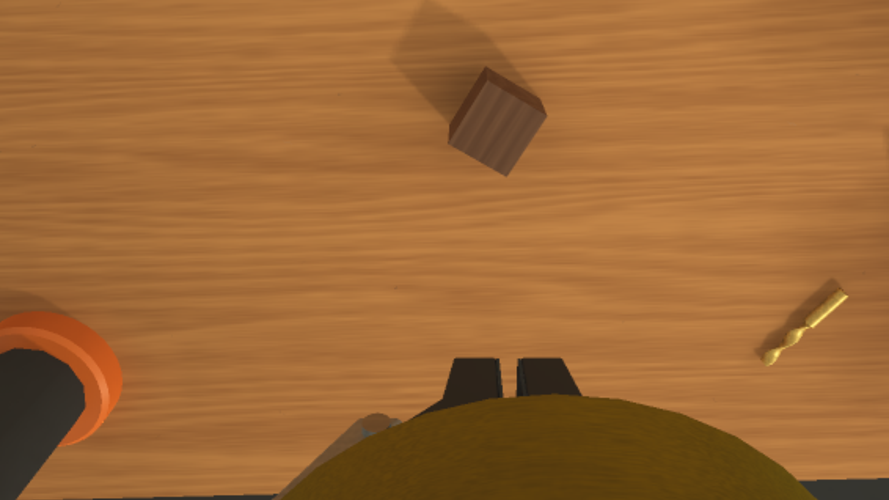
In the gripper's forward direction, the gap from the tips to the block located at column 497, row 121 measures 219 millimeters.
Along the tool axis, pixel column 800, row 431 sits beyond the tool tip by 262 millimeters.
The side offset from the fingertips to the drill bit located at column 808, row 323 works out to 205 millimeters to the right.
